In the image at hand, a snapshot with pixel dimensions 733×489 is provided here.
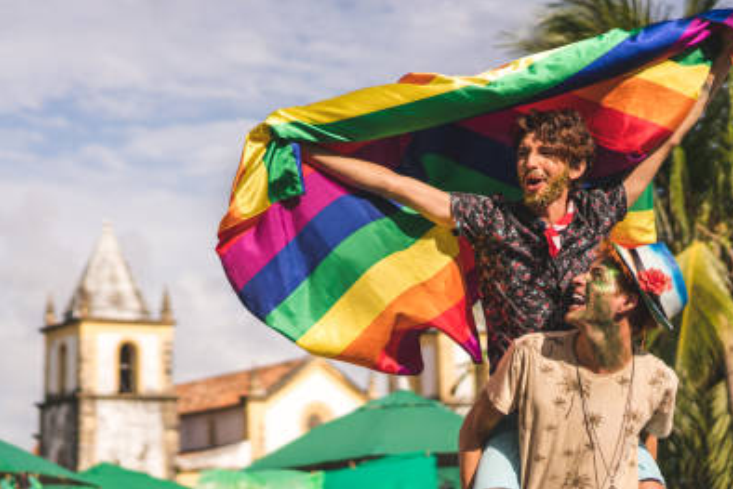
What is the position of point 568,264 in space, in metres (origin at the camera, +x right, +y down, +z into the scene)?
(0.59, 0.06, 3.87)

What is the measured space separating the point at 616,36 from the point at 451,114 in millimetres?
609

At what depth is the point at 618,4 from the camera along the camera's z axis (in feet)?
46.8

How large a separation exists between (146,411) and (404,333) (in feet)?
185

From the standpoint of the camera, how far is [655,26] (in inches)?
170

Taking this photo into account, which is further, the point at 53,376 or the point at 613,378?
the point at 53,376

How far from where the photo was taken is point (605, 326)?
3.48 metres

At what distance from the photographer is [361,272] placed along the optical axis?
4.67 m

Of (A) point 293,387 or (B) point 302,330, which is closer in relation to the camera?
(B) point 302,330

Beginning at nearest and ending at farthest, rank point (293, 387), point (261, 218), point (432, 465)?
point (261, 218), point (432, 465), point (293, 387)

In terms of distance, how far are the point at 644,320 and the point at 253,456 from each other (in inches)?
2271

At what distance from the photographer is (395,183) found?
424cm

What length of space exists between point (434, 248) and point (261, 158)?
2.32ft

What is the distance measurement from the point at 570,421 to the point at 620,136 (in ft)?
4.24

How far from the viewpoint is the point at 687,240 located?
14750 mm

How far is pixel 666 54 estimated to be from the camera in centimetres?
439

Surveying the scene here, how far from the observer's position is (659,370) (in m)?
3.67

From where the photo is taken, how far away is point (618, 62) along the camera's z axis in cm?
435

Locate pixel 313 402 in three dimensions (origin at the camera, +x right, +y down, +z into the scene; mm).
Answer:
(-2535, 7529, 62316)

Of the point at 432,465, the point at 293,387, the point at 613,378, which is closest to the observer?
the point at 613,378

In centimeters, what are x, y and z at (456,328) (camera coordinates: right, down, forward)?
(32, 29, 463)

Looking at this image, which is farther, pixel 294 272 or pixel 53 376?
pixel 53 376

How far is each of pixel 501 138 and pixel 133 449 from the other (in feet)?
185
